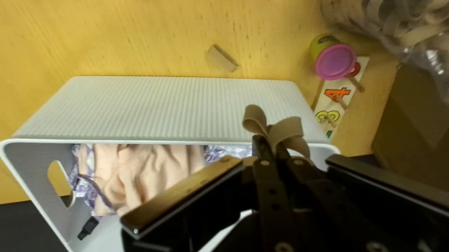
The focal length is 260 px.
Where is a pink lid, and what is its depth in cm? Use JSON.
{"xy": [335, 60], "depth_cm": 33.5}
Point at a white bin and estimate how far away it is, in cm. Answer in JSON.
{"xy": [117, 109], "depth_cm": 32.4}
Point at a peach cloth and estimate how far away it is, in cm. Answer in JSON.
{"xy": [139, 169], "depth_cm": 31.9}
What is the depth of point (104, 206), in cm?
32.6
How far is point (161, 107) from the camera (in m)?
0.330
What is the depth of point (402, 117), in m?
0.394
